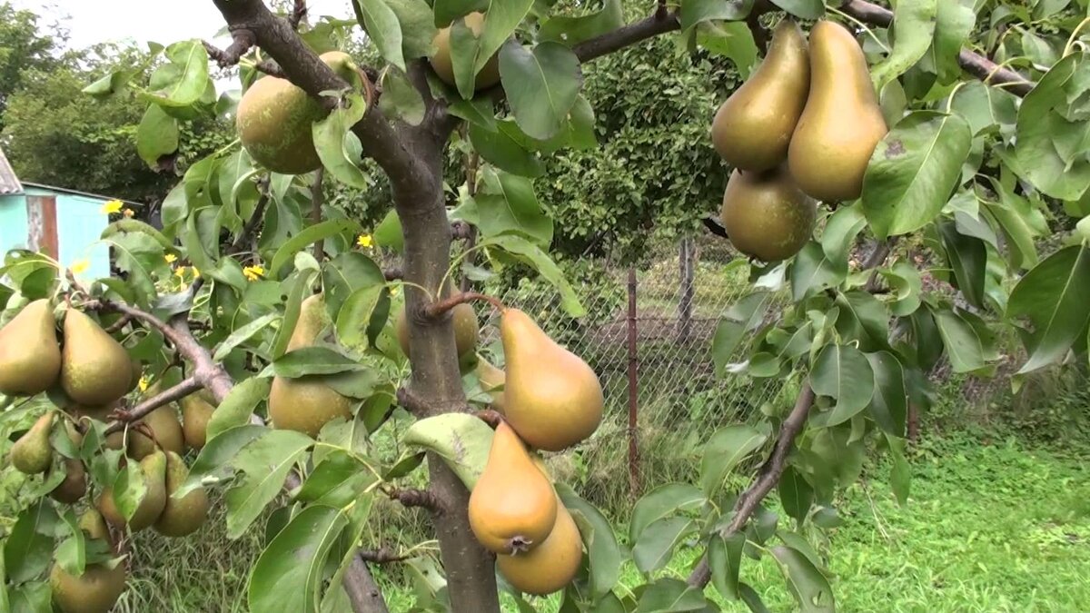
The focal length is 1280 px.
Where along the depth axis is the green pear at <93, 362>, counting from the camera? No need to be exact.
I'd say 106 centimeters.
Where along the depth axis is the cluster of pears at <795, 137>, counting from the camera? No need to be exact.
I'd say 81 centimeters.
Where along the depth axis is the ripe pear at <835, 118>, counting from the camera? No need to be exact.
I'd say 79 centimeters.
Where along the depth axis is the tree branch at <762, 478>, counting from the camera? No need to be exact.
I'd say 121 centimeters.
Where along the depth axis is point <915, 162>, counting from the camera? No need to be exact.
I'd say 75 centimeters.
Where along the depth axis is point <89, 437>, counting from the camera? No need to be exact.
I'd say 106 centimeters.
